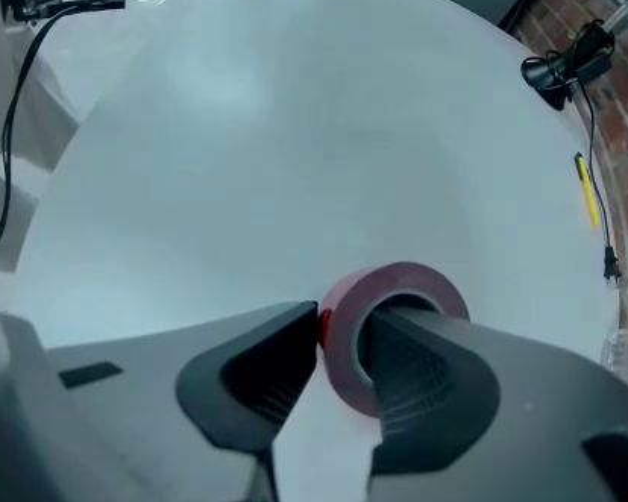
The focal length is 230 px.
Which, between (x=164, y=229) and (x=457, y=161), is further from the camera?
(x=457, y=161)

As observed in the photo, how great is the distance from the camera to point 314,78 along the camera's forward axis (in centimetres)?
14.4

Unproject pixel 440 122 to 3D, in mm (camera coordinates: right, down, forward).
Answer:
(106, -104, 151)

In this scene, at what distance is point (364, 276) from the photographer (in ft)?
0.337

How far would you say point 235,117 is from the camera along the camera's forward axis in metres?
0.135

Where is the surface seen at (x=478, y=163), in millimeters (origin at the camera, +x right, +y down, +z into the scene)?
(137, -67, 150)

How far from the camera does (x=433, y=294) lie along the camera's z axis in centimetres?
10.0

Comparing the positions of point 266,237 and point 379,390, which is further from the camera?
point 266,237

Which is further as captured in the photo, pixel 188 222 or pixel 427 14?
pixel 427 14

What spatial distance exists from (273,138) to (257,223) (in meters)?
0.057

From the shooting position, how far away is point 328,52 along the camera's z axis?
14.9 cm

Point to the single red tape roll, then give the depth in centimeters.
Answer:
(396,275), 10.1 centimeters

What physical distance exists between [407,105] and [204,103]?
159 mm

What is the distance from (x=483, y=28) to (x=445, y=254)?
395mm

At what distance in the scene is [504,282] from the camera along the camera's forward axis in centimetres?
14.1

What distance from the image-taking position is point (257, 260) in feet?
0.420

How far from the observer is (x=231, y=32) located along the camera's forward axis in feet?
0.466

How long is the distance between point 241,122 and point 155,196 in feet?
0.240
